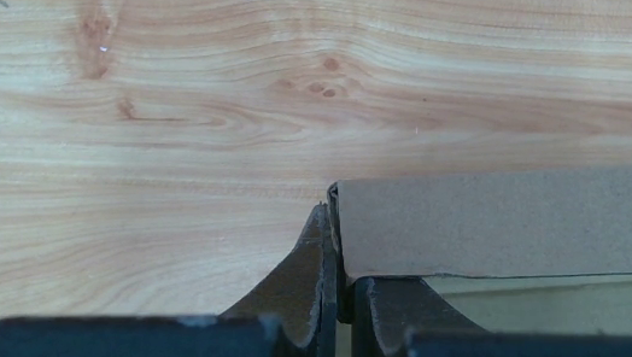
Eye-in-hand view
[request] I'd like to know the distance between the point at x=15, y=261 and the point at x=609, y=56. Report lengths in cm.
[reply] Roughly 23.1 cm in a straight line.
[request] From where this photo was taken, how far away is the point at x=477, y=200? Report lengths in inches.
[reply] 3.9 in or so.
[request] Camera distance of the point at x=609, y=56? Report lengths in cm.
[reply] Approximately 18.9 cm.
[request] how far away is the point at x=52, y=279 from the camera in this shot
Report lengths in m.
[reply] The camera is 0.190 m from the point at x=52, y=279.
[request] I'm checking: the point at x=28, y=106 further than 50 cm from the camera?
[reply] nope
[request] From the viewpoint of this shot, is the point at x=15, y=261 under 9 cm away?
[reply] nope
